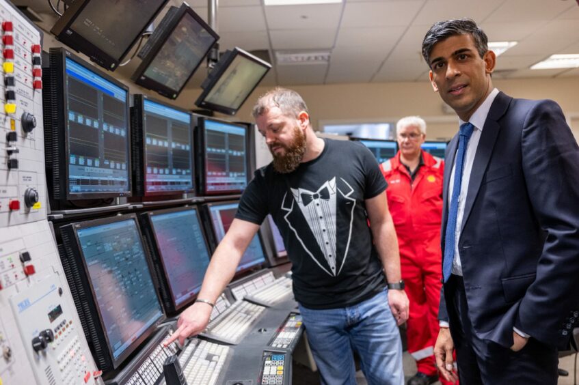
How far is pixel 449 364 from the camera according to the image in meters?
1.23

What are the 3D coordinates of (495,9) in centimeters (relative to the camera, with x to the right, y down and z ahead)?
(202, -180, 386)

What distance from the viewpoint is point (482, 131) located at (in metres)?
1.01

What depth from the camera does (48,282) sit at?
0.75 m

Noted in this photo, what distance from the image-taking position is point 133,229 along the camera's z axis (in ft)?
3.98

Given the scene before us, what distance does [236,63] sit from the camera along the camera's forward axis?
83.0 inches

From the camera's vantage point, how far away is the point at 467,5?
3.76 metres

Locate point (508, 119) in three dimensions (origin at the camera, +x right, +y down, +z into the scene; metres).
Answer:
(0.54, -0.18, 0.97)

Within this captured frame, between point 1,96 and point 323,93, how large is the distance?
634 cm

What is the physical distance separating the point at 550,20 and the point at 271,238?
4010 millimetres

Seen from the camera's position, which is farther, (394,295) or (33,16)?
(33,16)

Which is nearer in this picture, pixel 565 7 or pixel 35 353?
pixel 35 353

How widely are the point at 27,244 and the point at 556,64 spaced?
7.03m

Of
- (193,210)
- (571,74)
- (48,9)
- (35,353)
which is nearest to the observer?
(35,353)

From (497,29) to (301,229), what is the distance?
4.19m

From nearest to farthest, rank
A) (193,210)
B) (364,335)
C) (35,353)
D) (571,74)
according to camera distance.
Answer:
1. (35,353)
2. (364,335)
3. (193,210)
4. (571,74)

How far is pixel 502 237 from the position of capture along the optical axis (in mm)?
943

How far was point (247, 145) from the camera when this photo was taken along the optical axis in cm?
226

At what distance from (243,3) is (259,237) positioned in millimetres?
2409

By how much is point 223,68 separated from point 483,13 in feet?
10.4

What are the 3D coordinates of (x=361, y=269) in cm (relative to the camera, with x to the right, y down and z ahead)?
(26, 28, 141)

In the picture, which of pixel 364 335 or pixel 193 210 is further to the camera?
pixel 193 210

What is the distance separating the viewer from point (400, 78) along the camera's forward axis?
6406 mm
